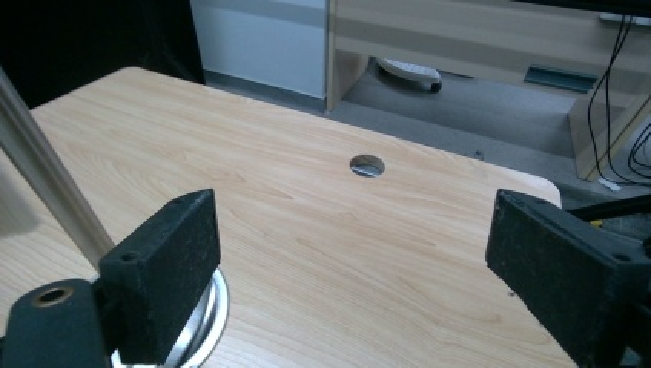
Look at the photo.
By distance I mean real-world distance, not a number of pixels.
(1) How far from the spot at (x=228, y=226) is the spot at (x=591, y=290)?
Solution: 0.357 metres
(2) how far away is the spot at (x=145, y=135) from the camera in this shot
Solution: 0.504 metres
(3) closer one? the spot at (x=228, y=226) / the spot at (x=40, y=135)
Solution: the spot at (x=40, y=135)
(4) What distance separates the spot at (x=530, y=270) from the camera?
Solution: 0.081 metres
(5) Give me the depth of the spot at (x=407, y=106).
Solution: 1.740 metres
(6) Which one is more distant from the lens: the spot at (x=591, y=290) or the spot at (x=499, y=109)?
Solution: the spot at (x=499, y=109)
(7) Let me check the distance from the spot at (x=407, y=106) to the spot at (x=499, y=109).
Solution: 0.494 metres
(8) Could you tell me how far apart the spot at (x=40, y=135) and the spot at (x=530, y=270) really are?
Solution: 0.223 metres
